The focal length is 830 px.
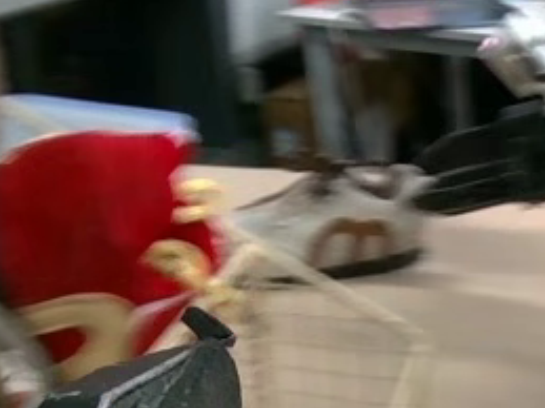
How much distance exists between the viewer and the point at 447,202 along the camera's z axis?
500mm

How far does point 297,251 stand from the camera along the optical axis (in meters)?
0.57

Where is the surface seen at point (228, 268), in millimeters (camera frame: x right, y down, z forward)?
(-14, 22, 300)

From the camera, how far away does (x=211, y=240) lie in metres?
0.29

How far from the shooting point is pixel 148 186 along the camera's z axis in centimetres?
26.1

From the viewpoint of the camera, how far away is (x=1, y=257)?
258 millimetres

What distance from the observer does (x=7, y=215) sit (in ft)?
0.85

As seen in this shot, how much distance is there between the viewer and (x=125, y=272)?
25.9cm

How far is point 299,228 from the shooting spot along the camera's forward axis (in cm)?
57.2

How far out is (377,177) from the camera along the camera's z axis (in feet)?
1.89
